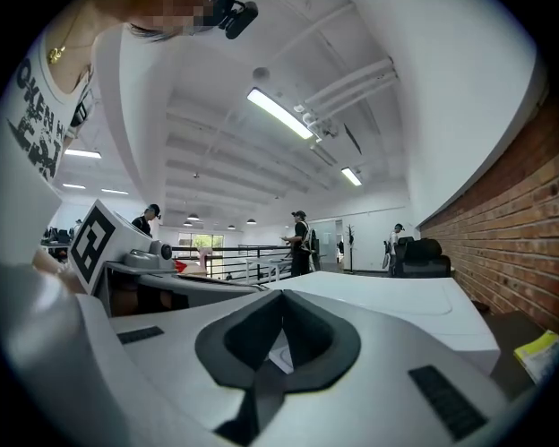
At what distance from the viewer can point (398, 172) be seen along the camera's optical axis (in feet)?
10.294

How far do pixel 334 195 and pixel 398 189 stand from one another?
228.3 centimetres

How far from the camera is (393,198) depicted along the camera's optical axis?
352.0 centimetres

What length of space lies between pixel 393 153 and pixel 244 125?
3515mm

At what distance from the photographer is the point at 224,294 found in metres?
0.106

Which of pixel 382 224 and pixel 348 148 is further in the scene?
pixel 382 224

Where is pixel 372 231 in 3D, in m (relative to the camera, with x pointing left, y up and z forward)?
(-3.101, -0.269, 3.987)

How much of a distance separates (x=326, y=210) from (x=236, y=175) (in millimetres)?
3580

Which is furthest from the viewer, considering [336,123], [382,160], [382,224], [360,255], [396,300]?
[360,255]

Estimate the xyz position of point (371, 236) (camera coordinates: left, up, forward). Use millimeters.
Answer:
(-3071, -420, 3992)

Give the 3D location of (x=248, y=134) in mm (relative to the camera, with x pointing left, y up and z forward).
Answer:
(702, 1993, 2696)

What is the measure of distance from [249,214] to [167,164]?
11.517 feet

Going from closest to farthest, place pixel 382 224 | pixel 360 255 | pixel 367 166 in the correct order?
pixel 367 166 < pixel 382 224 < pixel 360 255

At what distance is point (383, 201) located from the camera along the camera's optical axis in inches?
147.89

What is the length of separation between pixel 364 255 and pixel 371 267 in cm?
46.3

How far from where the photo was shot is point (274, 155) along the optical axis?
11.398 ft

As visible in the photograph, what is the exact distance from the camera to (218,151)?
324.2 centimetres

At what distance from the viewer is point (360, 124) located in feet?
6.420

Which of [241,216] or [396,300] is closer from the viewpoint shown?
[396,300]

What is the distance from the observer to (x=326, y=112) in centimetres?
150.0

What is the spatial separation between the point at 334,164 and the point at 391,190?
8.170 ft

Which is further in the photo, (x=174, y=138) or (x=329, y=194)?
(x=329, y=194)

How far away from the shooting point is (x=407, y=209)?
10.479ft
